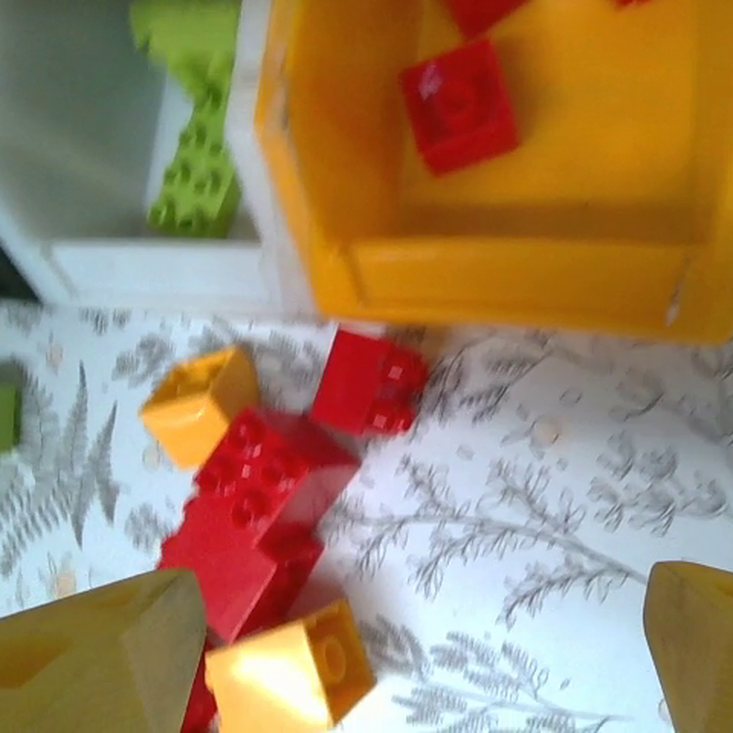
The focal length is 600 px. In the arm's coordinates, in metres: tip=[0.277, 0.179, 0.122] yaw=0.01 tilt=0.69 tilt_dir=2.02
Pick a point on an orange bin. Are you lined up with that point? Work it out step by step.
Orange bin: at (535, 283)
Going straight down, the gripper lands at: (532, 530)
Error right in the image ≈ 0.011 m
Error up in the image ≈ 0.069 m
Image right, in the arm's axes = (cos(yaw), sin(yaw)) = (cos(0.01), sin(0.01)) = (1.000, 0.010)
Image up, in the arm's axes = (-sin(yaw), cos(yaw)) = (-0.010, 1.000)
Move = error right × image right + error up × image up = 0.011 × (1.000, 0.010) + 0.069 × (-0.010, 1.000) = (0.010, 0.069) m
Target = tip + move = (0.277, 0.179) + (0.010, 0.069) = (0.287, 0.248) m
Distance to move = √(0.010² + 0.069²) = 0.070 m
Lined up (within 0.02 m)? 0.070 ≥ 0.02, so no
